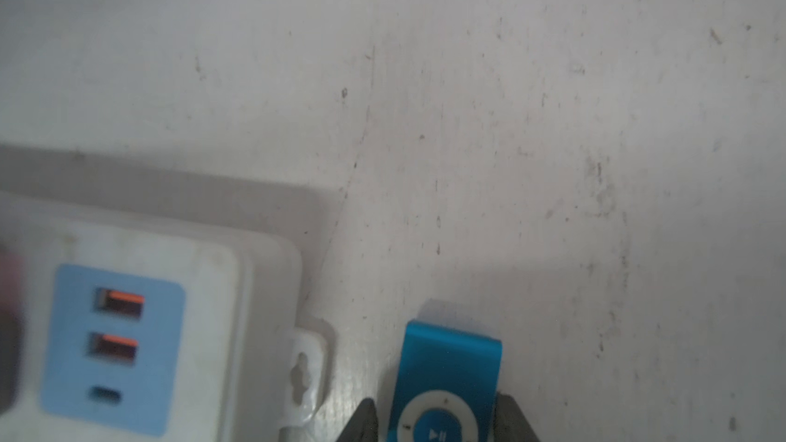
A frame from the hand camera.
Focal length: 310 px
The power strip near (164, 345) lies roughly 6.8 cm from the fingertips.
